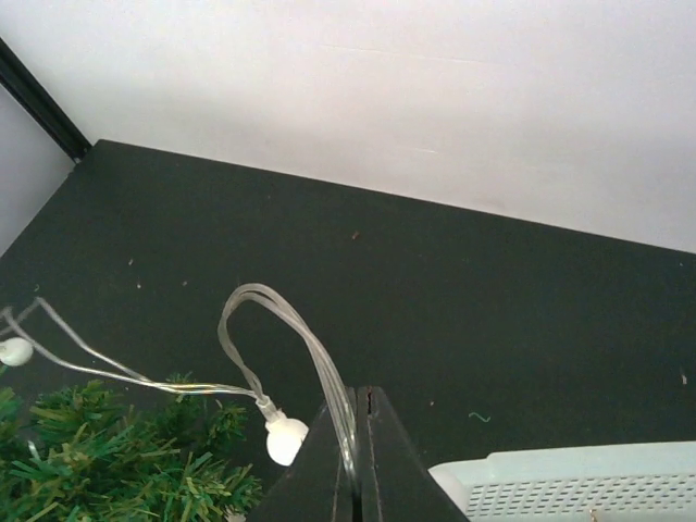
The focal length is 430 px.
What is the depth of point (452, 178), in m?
0.474
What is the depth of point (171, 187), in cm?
58.7
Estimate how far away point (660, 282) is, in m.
0.430
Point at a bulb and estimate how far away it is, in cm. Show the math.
Location: (286, 432)
Edge pixels: (272, 457), (291, 419)
Size in the image = sqrt((291 - 272)**2 + (457 - 419)**2) = 42 px
Actual size ~ 3.1 cm
Depth = focal length * actual size / size in the image = 430 * 3.1 / 42 = 31.7 cm
